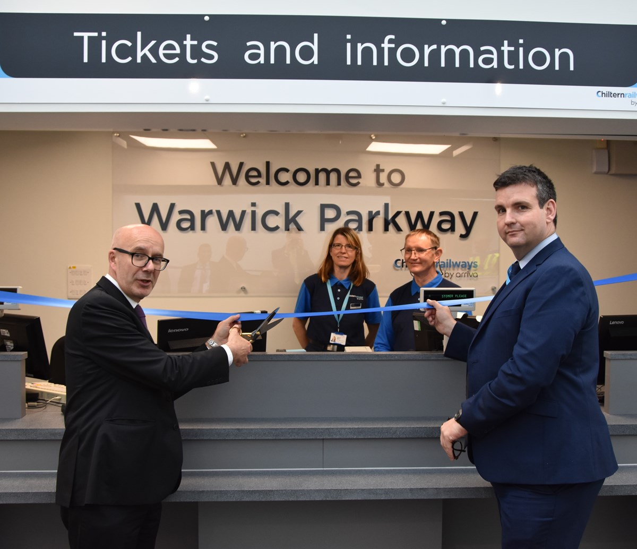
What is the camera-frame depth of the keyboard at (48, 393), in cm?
310.7
